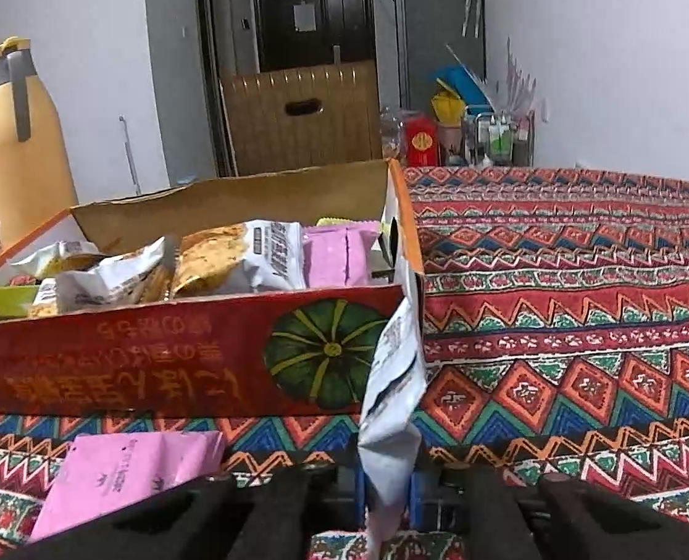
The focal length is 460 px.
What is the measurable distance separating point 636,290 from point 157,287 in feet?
1.03

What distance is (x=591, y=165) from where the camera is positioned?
125.0 cm

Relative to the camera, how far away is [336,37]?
4230 mm

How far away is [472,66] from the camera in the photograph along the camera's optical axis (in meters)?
2.67

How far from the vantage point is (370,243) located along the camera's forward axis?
249 mm

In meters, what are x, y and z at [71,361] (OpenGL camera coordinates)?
(-0.139, -0.037, -0.201)

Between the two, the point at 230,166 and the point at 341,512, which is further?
the point at 230,166

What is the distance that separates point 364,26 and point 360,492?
4.84m

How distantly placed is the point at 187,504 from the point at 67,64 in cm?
323.1

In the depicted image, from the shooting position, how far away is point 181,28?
273.4cm

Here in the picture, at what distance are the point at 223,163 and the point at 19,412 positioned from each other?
3669 millimetres

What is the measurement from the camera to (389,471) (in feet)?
0.33

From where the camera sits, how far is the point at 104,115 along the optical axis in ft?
8.23

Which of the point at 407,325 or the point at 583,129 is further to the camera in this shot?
the point at 583,129

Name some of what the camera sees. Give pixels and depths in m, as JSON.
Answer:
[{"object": "cardboard carton", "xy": [302, 116], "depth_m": 1.105}, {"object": "white snack packet", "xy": [394, 403], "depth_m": 0.098}, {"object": "pink snack packet", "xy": [126, 477], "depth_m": 0.159}]

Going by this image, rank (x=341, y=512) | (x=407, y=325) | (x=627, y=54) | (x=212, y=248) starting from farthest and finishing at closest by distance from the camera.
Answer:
(x=627, y=54)
(x=212, y=248)
(x=407, y=325)
(x=341, y=512)

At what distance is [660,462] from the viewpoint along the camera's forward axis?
6.10 inches

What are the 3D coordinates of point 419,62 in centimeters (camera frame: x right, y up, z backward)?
(44.6, 140.5, -268.8)
